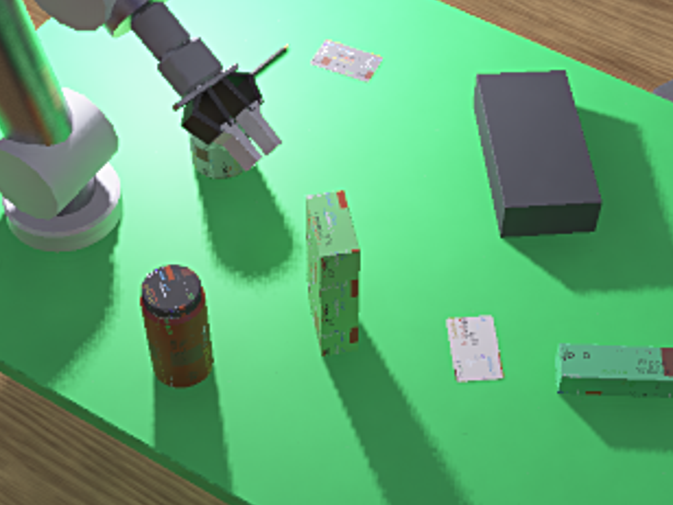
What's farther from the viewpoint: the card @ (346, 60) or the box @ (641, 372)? The card is further away.
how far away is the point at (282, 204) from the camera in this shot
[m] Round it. Close to 1.6 m.
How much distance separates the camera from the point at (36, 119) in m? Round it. Estimated at 1.4 m.
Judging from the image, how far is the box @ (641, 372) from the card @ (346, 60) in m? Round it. Just about 0.6 m.
